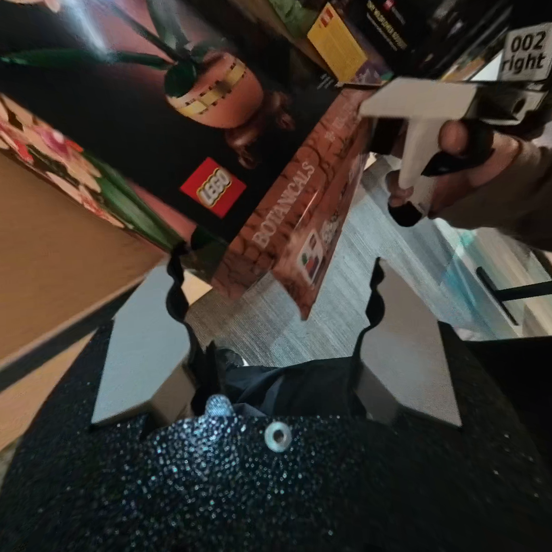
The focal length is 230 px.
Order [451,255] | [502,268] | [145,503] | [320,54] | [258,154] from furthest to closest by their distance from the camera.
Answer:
[502,268] > [451,255] > [320,54] > [258,154] > [145,503]

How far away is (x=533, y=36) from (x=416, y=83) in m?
0.130

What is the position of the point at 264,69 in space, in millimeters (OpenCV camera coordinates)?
(-8, -139, 155)

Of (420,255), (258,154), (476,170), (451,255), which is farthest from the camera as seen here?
(451,255)

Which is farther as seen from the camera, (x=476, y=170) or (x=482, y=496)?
(x=476, y=170)

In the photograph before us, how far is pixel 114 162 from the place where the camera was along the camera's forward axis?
0.103 m

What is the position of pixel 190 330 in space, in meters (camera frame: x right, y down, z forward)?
(-0.030, 0.019, 0.081)

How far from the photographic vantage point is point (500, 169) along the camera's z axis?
0.190 metres

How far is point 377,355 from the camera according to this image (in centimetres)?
7.2

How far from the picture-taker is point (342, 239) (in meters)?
1.252

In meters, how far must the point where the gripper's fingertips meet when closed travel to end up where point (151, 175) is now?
0.080

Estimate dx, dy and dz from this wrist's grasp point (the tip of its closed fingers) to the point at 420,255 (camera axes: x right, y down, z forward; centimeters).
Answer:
(96.3, -12.2, 139.0)

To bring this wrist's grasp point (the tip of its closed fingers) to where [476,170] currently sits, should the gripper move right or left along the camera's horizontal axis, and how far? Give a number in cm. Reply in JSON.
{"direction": "right", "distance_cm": 16.9}

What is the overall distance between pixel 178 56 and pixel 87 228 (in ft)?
0.388

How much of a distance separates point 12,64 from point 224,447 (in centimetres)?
15.9

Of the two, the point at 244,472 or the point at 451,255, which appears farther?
the point at 451,255

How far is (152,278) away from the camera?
105mm

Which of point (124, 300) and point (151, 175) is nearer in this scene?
point (151, 175)

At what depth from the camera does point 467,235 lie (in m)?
1.953

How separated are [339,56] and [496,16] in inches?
7.62

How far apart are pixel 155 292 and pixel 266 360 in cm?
83.6

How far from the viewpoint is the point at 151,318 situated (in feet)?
0.278

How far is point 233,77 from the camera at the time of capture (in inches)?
5.58

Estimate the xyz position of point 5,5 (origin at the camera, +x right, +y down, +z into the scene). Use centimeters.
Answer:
(-11.4, -11.3, 9.7)

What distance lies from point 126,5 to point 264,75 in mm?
80

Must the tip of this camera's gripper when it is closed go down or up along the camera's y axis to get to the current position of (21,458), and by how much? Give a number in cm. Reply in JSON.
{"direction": "down", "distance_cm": 5.4}

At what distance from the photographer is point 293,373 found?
0.551 metres
